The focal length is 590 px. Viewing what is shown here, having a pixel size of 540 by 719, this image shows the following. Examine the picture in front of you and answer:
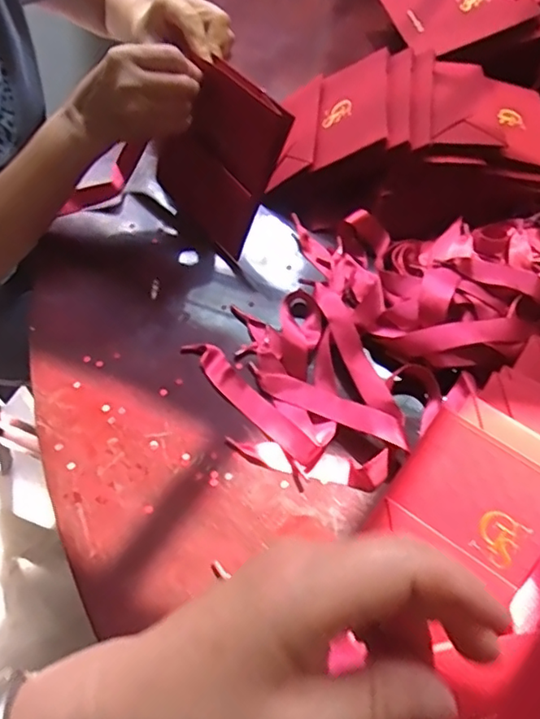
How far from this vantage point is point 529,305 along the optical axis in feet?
1.541

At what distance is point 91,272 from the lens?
560 millimetres

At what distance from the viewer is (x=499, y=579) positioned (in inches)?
14.51

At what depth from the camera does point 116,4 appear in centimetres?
67.2

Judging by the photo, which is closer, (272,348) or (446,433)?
(446,433)

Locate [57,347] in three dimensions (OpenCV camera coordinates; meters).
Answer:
(-0.177, -0.010, 0.488)

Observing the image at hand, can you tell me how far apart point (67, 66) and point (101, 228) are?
10.79 inches

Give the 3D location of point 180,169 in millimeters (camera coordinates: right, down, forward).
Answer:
(-89, -190, 579)

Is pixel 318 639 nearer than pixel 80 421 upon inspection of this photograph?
Yes

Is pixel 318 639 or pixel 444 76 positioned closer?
pixel 318 639

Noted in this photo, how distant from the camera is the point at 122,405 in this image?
18.31 inches

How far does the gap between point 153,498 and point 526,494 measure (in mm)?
249

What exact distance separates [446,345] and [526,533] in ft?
0.484

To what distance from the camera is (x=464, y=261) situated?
19.27 inches

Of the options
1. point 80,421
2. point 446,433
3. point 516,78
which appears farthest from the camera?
point 516,78

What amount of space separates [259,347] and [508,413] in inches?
7.63

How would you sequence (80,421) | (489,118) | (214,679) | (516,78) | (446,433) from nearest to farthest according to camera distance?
(214,679), (446,433), (80,421), (489,118), (516,78)

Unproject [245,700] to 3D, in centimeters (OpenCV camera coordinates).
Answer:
(-0.7, 9.8, 17.4)

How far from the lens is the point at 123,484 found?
16.97 inches

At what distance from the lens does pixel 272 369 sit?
1.556 feet

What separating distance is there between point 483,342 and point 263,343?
172 mm

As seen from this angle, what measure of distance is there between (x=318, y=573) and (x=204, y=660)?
0.042m

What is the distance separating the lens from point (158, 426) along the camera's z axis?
0.456 m
